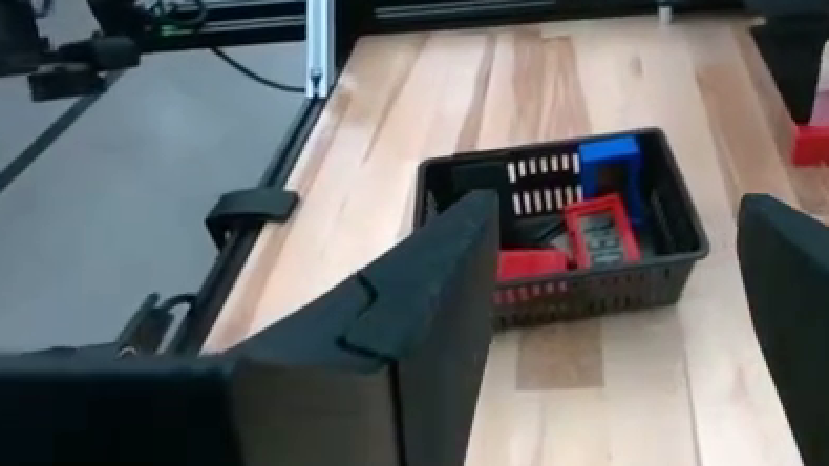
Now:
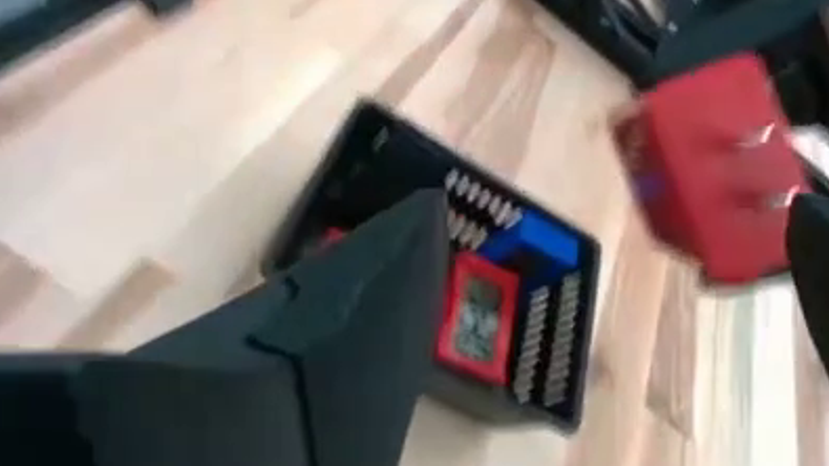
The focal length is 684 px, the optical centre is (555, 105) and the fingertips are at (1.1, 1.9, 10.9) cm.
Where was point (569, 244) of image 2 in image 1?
[624, 142]
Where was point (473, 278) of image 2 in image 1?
[583, 216]
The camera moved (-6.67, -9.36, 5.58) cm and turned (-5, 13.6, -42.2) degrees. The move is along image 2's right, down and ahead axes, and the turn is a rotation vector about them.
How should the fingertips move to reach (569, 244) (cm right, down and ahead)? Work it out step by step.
Match in image 1: (624, 142)
Lens distortion: small
Without the rotation = (624, 142) rotated by (5, -13.6, 42.2) degrees = (453, 67)
Disparity in y = 67 - 244 = -177 px
Pixels from centre = 67 - 105 = -38 px
Depth = (focal length · move down - pixels from centre · move ahead) / disparity = (684 · (-9.36) - (-38) · 5.58) / (-177) = (-6402.24 - (-212.04)) / (-177) = -6190.2 / (-177) = 35.0 cm
Right of the camera = (x - centre x) · depth / focal length = (569 - 555) · 35.0 / 684 = 0.7 cm
Down from the camera = (y - centre y) · depth / focal length = (244 - 105) · 35.0 / 684 = 7.1 cm
Offset = (right, down, depth) - fingertips = (0.7, 7.1, 35.0) - (1.1, 1.9, 10.9) = (-0.4, 5.2, 24.1) cm
Between the fingers? no
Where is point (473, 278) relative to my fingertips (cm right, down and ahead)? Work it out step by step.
Match in image 1: (583, 216)
Lens distortion: small
Without the rotation = (583, 216) rotated by (5, -13.6, 42.2) degrees = (371, 94)
Disparity in y = 94 - 278 = -184 px
Pixels from centre = 94 - 105 = -11 px
Depth = (focal length · move down - pixels from centre · move ahead) / disparity = (684 · (-9.36) - (-11) · 5.58) / (-184) = (-6402.24 - (-61.38)) / (-184) = -6340.86 / (-184) = 34.5 cm
Right of the camera = (x - centre x) · depth / focal length = (473 - 555) · 34.5 / 684 = -4.1 cm
Down from the camera = (y - centre y) · depth / focal length = (278 - 105) · 34.5 / 684 = 8.7 cm
Offset = (right, down, depth) - fingertips = (-4.1, 8.7, 34.5) - (1.1, 1.9, 10.9) = (-5.2, 6.8, 23.6) cm
Between the fingers? no
